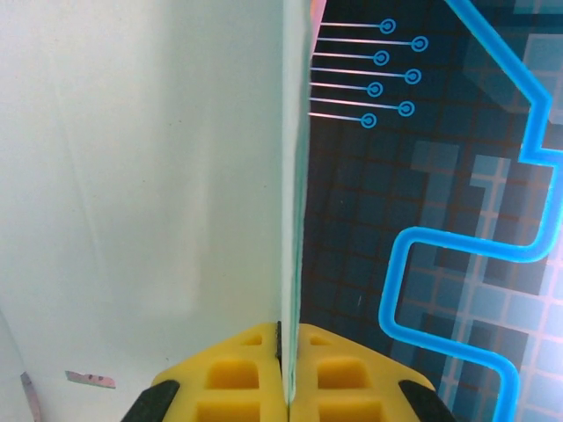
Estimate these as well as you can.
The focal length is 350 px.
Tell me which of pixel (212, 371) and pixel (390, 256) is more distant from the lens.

pixel (390, 256)

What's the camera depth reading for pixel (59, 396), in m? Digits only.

0.206

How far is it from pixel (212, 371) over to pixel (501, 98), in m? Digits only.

0.411

